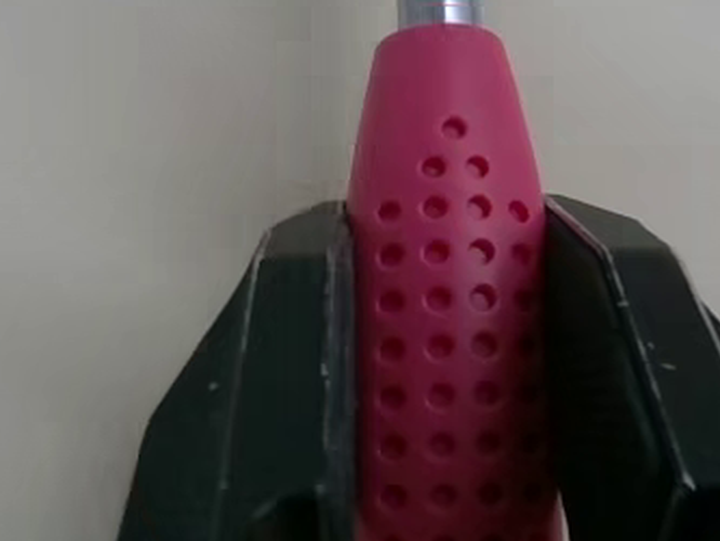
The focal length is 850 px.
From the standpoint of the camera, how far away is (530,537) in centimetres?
7.9

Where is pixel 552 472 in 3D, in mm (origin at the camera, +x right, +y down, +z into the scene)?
(18, 19, 79)

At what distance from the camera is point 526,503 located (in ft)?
0.257

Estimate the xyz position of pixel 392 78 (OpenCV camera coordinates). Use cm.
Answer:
(0.3, -2.0, 8.7)

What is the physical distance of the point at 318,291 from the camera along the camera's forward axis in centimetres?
6.9

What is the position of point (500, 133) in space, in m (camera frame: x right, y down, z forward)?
(0.014, -0.014, 0.083)

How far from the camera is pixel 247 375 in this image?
0.210 feet

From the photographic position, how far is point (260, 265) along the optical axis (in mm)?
74

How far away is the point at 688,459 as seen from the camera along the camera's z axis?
0.185 feet

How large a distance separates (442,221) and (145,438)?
0.108ft

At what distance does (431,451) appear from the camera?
0.077 metres

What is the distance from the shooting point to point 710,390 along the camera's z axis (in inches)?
2.35

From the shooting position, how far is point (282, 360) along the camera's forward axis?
64mm
